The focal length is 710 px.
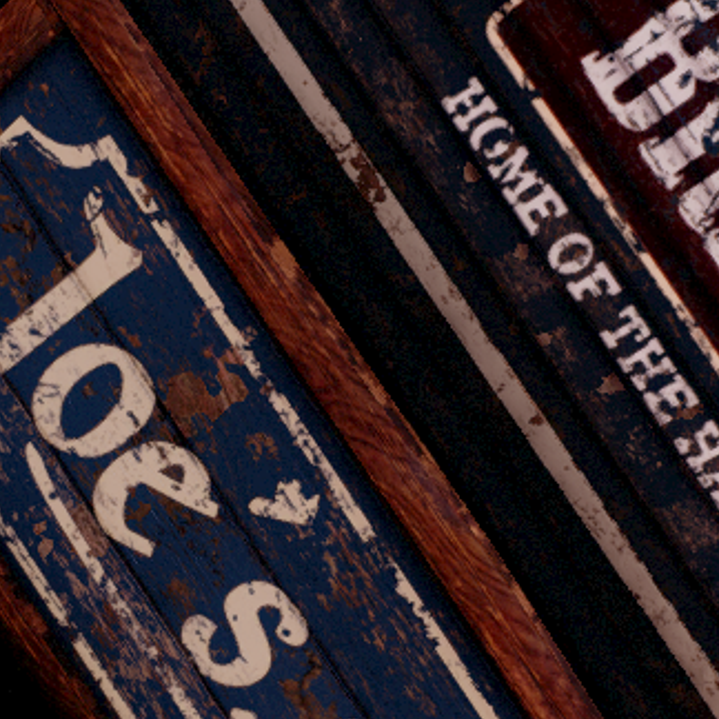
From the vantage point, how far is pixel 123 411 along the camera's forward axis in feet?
4.24

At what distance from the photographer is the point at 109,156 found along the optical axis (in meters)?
1.31

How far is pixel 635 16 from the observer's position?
3.23 metres

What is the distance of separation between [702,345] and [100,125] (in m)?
2.61

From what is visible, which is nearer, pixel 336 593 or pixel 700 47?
pixel 336 593

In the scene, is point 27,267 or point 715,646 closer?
point 27,267

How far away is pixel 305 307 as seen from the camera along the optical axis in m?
1.25

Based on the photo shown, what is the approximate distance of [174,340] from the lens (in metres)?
1.29

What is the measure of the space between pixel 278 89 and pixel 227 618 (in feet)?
8.69

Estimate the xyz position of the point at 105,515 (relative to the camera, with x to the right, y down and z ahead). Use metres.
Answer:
(-0.49, 0.30, 1.29)

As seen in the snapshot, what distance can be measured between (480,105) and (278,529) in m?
2.49

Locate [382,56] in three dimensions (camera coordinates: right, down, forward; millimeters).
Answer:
(62, -1245, 3315)

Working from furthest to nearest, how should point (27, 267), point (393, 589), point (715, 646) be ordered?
point (715, 646)
point (27, 267)
point (393, 589)

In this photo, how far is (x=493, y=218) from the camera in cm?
325

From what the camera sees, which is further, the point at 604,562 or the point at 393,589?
the point at 604,562

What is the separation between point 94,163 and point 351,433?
681 mm

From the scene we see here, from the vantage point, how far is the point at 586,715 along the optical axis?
118 centimetres

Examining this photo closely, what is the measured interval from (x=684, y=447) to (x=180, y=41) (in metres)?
2.80

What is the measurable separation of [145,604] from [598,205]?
258 cm

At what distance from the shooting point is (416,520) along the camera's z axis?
1212mm

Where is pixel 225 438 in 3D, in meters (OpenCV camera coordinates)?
(-0.25, 0.15, 1.27)

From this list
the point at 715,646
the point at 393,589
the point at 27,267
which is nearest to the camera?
the point at 393,589

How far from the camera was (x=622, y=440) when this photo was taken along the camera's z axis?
3.15m
